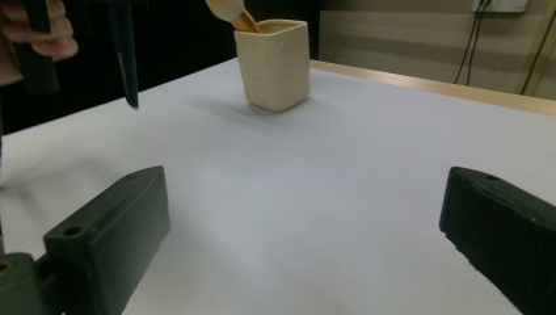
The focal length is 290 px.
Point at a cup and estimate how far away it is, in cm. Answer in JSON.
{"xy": [273, 49], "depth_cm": 35.3}
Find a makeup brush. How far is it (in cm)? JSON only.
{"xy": [238, 17], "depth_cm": 36.8}
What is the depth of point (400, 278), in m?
0.187
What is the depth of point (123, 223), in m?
0.066
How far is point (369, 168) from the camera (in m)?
0.285
